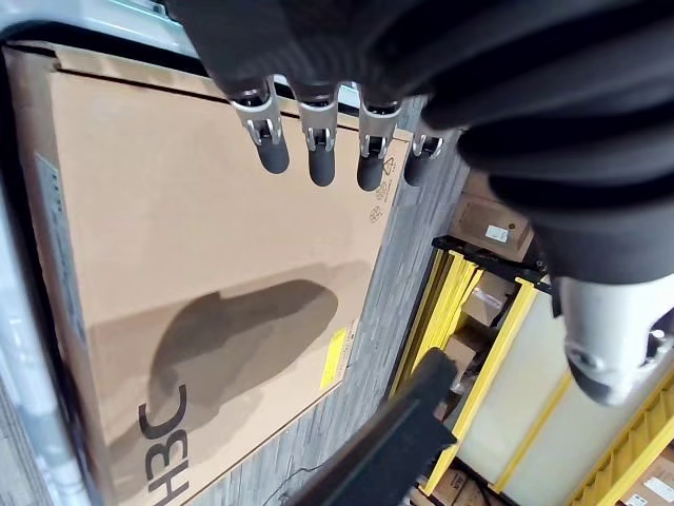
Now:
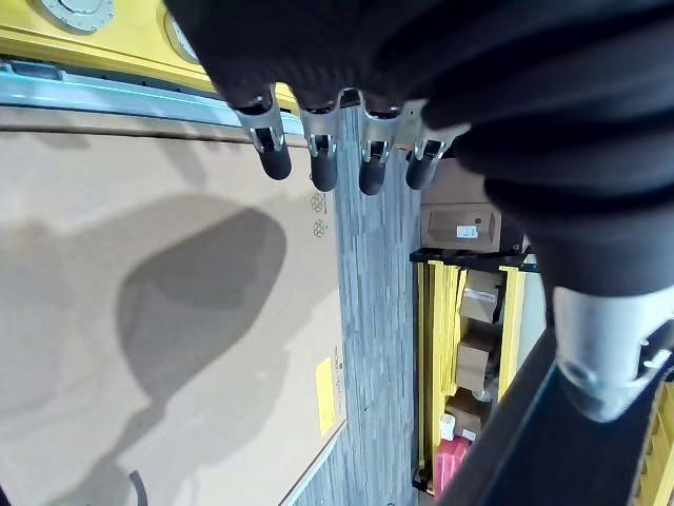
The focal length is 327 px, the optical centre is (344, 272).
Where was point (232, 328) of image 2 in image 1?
[281, 287]
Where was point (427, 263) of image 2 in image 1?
[447, 251]
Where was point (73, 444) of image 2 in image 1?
[148, 353]
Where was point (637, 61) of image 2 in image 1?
on the gripper
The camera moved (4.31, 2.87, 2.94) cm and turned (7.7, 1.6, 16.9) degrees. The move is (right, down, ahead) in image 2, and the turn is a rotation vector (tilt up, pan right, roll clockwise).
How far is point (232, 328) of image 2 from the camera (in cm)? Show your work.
Same point in image 1: (281, 287)
Lens distortion: small
Without the rotation = (281, 287) rotated by (-7.7, -1.6, -16.9) degrees = (284, 351)
Disparity in x = 284 - 232 = 52 px
Pixels from centre = 284 - 344 = -60 px
Depth = (focal length * move right - pixels from centre * move ahead) / disparity = (327 * 4.31 - (-60) * 2.94) / 52 = (1409.37 - (-176.4)) / 52 = 1585.77 / 52 = 30.5 cm
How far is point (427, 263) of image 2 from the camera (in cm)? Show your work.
Same point in image 1: (447, 251)
Lens distortion: small
Without the rotation = (447, 251) rotated by (-7.7, -1.6, -16.9) degrees = (433, 267)
Disparity in x = 433 - 427 = 6 px, too small to triangulate
Depth by eye ≈ 183.9 cm
